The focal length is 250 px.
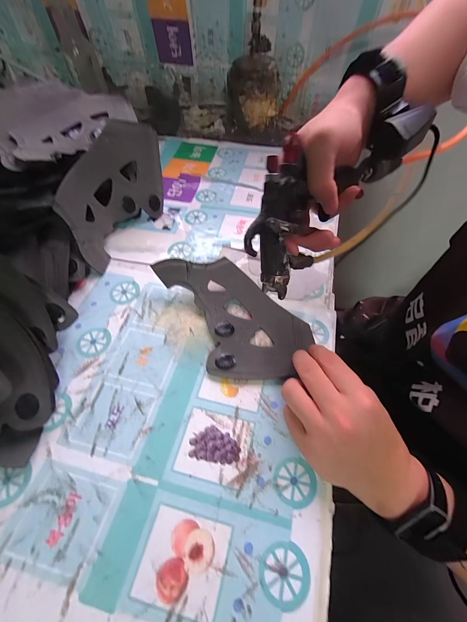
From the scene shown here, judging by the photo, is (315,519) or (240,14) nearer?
(315,519)

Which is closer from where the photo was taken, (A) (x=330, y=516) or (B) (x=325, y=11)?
(A) (x=330, y=516)

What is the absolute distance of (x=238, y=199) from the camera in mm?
472

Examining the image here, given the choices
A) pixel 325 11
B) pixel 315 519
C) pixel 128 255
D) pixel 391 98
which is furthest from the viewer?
pixel 325 11

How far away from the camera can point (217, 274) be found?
0.343 meters

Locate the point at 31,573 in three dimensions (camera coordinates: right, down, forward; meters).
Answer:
(-0.162, 0.212, 0.202)

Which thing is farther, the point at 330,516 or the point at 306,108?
the point at 306,108

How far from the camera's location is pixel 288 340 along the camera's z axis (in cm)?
31.1

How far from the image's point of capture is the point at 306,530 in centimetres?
21.0

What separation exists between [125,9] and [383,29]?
562 mm

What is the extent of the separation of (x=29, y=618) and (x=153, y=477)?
0.117 metres

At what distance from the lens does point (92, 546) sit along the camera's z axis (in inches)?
8.25

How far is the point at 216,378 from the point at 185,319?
9.1cm

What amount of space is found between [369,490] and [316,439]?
75 millimetres

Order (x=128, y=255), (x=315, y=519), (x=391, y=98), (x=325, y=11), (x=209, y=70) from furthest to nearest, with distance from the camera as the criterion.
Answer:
1. (x=209, y=70)
2. (x=325, y=11)
3. (x=128, y=255)
4. (x=391, y=98)
5. (x=315, y=519)

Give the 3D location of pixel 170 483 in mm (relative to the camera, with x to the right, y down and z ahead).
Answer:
(-58, 162, 233)

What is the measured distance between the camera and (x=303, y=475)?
0.233 m

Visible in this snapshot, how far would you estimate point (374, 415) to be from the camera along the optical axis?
0.194m

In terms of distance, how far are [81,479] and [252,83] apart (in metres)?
0.718

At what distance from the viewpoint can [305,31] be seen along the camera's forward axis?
0.556 meters

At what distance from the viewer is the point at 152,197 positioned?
43.3 cm

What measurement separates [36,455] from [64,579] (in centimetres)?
10.5

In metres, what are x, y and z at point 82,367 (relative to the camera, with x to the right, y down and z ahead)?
(-0.176, 0.067, 0.299)
